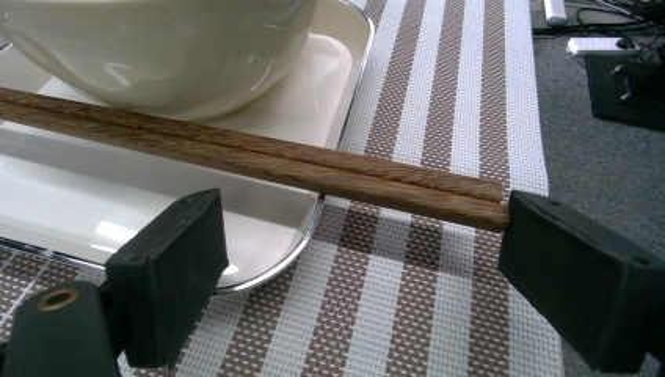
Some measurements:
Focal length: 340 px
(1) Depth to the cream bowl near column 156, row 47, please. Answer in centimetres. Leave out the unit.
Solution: 8.9
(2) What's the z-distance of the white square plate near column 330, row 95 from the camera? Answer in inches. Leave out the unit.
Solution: 5.9
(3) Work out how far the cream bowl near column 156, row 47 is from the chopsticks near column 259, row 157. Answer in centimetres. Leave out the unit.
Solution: 4.0
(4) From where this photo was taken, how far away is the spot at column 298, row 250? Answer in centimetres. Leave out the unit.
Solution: 9.4
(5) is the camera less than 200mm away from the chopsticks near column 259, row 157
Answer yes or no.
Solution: Yes.
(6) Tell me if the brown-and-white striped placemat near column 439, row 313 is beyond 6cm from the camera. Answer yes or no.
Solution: Yes.
